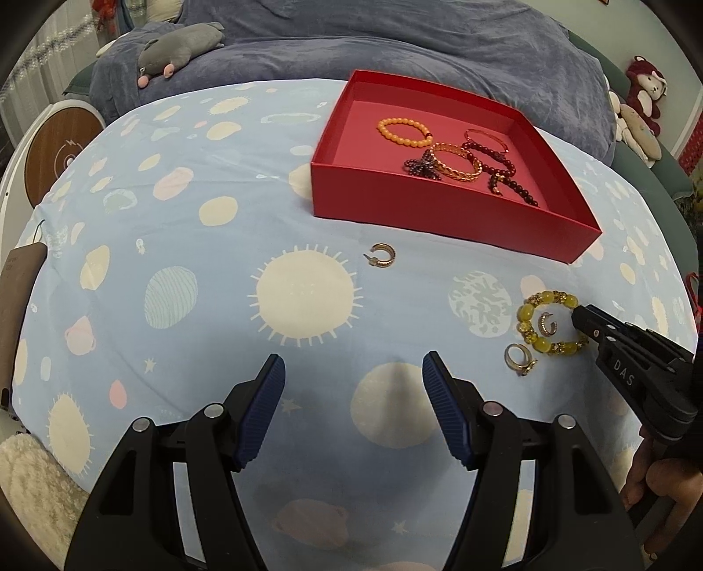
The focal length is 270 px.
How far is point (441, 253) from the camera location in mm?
187

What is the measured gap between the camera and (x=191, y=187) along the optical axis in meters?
0.21

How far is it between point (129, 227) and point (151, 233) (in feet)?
0.12

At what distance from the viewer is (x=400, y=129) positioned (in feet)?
0.90

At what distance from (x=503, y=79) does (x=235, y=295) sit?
114.8 centimetres

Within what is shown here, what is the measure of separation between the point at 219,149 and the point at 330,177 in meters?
0.17

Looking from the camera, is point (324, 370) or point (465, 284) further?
point (465, 284)

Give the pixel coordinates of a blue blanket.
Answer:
[395,39]

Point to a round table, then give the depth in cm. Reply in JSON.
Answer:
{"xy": [175, 219], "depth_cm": 18.7}

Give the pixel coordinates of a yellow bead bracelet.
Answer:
(528, 313)

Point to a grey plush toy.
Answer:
(175, 48)

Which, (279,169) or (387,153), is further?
(387,153)

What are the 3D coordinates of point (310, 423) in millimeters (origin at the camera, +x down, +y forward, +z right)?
(72, 127, -21)

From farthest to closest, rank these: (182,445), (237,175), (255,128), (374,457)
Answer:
(255,128)
(237,175)
(374,457)
(182,445)

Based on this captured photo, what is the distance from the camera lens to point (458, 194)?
0.513 feet

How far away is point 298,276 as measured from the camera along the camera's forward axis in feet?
0.56

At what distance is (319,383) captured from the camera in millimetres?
138

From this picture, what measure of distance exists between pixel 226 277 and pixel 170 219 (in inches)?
3.56

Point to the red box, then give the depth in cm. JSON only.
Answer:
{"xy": [439, 211], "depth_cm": 17.3}

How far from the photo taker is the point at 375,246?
0.596 ft

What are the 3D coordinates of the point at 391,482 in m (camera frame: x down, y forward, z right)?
(0.102, 0.113, 0.020)

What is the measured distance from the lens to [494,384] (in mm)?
142

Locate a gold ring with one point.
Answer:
(519, 359)
